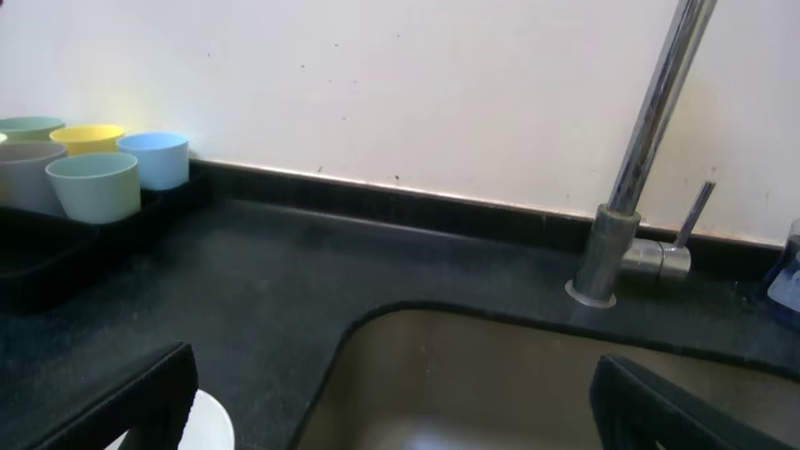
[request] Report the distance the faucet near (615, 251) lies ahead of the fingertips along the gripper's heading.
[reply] approximately 25.1 centimeters
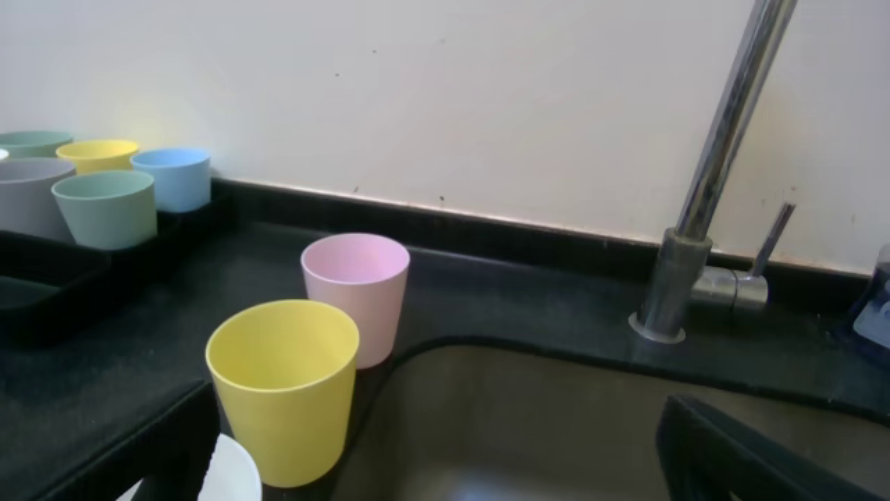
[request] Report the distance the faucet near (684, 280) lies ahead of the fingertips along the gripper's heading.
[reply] approximately 25.1 centimeters
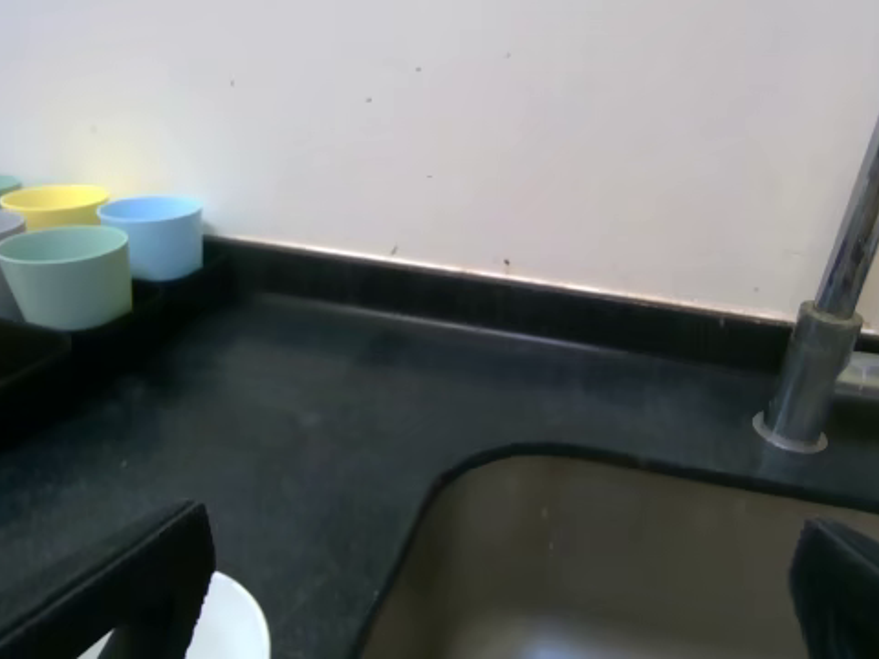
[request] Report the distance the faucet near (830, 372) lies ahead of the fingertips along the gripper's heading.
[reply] approximately 25.1 centimeters
